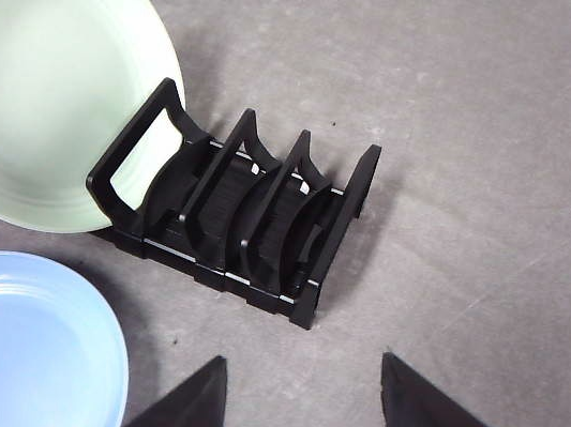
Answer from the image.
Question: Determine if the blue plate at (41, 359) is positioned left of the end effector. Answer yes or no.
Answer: yes

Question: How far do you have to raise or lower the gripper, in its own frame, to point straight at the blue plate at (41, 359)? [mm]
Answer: 112 down

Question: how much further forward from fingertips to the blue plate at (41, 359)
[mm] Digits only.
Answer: 176

